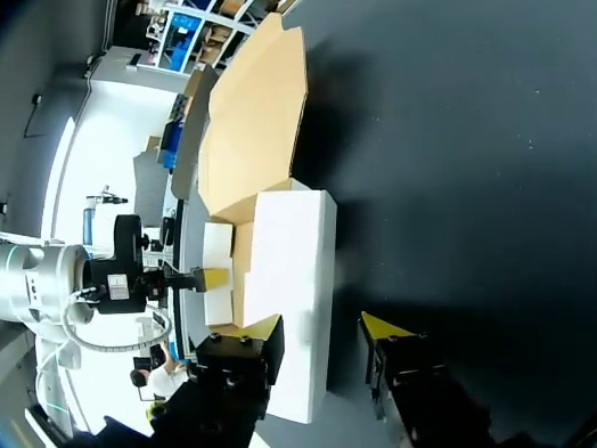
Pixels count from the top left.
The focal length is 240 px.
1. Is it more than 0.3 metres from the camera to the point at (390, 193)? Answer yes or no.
No.
